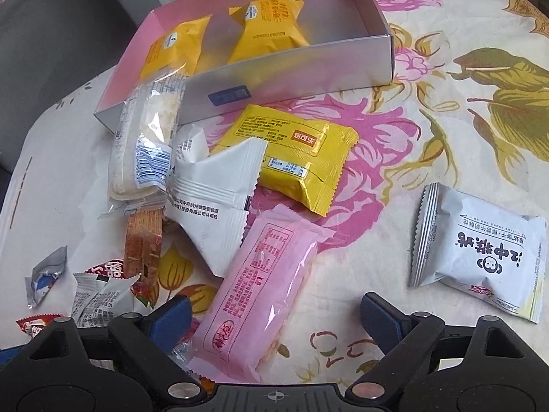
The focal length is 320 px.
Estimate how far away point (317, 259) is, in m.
0.175
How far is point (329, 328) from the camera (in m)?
0.157
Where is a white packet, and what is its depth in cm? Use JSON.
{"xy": [483, 252], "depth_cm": 13.6}
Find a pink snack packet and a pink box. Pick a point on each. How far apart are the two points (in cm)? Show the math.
Pink snack packet: at (264, 281), depth ≈ 14.9 cm
Pink box: at (298, 71), depth ≈ 20.5 cm
Offset across the image ≈ 13.8 cm
Depth offset = 20.5 - 14.9 = 5.6 cm
Distance = √(offset across the image² + depth offset²) = √(13.8² + 5.6²) = 14.9 cm
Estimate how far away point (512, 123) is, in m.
0.173
